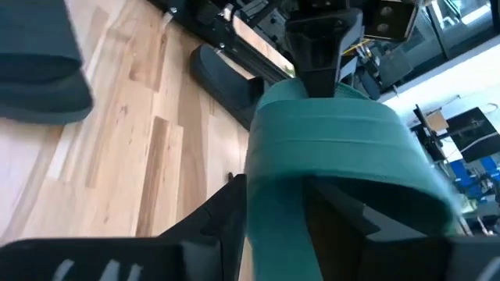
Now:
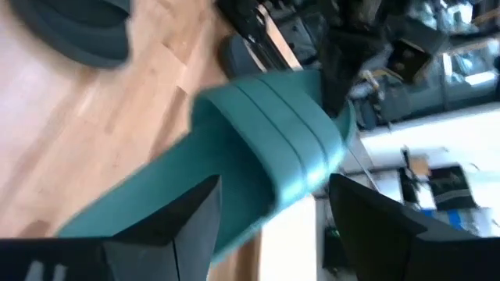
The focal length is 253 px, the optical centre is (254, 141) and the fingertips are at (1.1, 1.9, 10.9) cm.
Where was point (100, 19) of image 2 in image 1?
[52, 74]
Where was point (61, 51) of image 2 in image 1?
[17, 118]
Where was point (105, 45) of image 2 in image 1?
[64, 99]
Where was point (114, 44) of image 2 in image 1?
[74, 95]
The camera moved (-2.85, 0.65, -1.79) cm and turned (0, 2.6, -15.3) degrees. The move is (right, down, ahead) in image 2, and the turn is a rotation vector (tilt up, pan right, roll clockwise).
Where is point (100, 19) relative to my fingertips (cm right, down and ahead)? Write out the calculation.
In image 1: (52, 74)
Lens distortion: small
Without the rotation = (52, 74) rotated by (0, -2.6, 15.3) degrees = (59, 17)
Disparity in x = 59 - 100 = -41 px
Pixels from centre = 59 - 254 = -195 px
Depth = (focal length · move right - pixels from centre · move ahead) / disparity = (253 · (-2.85) - (-195) · (-1.79)) / (-41) = (-721.05 - 349.05) / (-41) = -1070.1 / (-41) = 26.1 cm
Right of the camera ≈ -16.2 cm
Down from the camera ≈ -12.8 cm
From the fingertips = (right, down, depth) - fingertips = (-16.2, -12.8, 26.1) - (1.1, 1.9, 10.9) = (-17.3, -14.7, 15.2) cm
Would the fingertips close on that exact spot? no
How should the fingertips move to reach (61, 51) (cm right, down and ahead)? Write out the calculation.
In image 1: (17, 118)
Lens distortion: small
Without the rotation = (17, 118) rotated by (0, -2.6, 15.3) degrees = (10, 51)
Disparity in x = 10 - 61 = -51 px
Pixels from centre = 10 - 254 = -244 px
Depth = (focal length · move right - pixels from centre · move ahead) / disparity = (253 · (-2.85) - (-244) · (-1.79)) / (-51) = (-721.05 - 436.76) / (-51) = -1157.81 / (-51) = 22.7 cm
Right of the camera ≈ -17.6 cm
Down from the camera ≈ -8.2 cm
From the fingertips = (right, down, depth) - fingertips = (-17.6, -8.2, 22.7) - (1.1, 1.9, 10.9) = (-18.7, -10.1, 11.8) cm
Would the fingertips close on that exact spot? no
